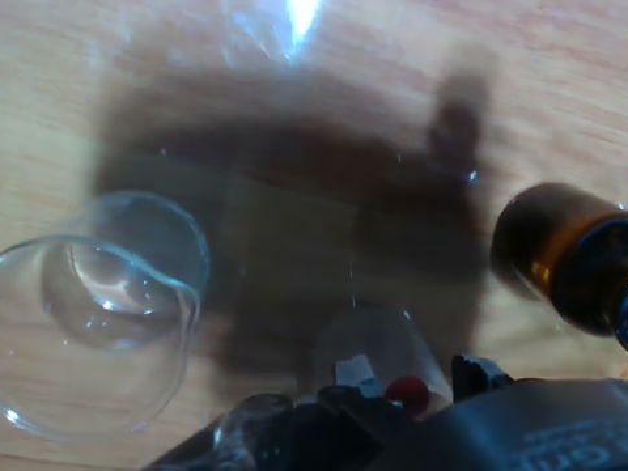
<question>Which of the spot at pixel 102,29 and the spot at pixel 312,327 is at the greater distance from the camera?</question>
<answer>spot at pixel 312,327</answer>
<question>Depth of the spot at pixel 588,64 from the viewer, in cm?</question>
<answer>29.5</answer>
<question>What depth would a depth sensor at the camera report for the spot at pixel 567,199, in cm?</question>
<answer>28.2</answer>
